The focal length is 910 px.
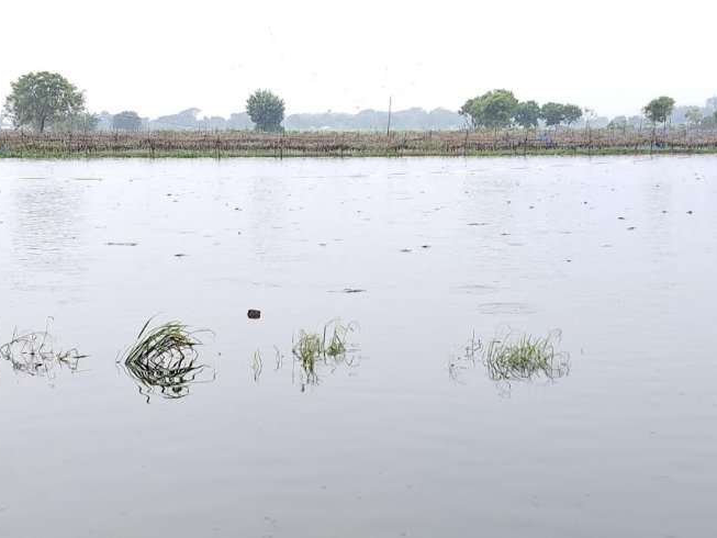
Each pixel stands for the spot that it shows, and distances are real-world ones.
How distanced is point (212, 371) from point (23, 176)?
42.8m

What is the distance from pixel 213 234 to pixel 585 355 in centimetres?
1504

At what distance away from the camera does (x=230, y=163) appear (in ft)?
220

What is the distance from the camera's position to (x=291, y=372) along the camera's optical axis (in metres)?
10.7

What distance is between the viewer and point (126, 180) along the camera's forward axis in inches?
1818

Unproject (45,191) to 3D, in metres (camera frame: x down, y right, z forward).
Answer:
(-3.37, -13.64, 39.39)

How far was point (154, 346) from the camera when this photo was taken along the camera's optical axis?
10.6 meters

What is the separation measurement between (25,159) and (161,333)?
63.9 meters

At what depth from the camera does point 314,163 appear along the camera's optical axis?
68.2 metres

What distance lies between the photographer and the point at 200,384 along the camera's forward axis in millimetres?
10252

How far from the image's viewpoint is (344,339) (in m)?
12.3

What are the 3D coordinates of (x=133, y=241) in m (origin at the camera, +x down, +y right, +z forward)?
(-0.72, -5.75, 23.14)

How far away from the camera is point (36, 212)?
30608 millimetres

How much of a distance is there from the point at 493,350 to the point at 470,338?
79 cm

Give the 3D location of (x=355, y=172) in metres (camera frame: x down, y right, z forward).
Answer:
(-5.76, -0.20, 54.57)

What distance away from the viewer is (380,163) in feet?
222

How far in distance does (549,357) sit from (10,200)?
28787mm
